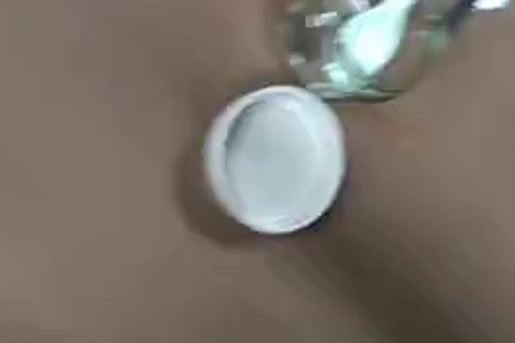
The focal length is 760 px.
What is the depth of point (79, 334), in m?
0.41
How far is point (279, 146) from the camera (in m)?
0.45
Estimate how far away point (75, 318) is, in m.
0.41
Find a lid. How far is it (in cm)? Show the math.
Location: (277, 157)
Endpoints: (274, 85), (274, 236)
Size in pixels = 236 - 85 = 151 px
Physical size ≈ 8.7 cm
Depth = focal length * physical size / size in pixels = 760 * 8.7 / 151 = 43.8 cm
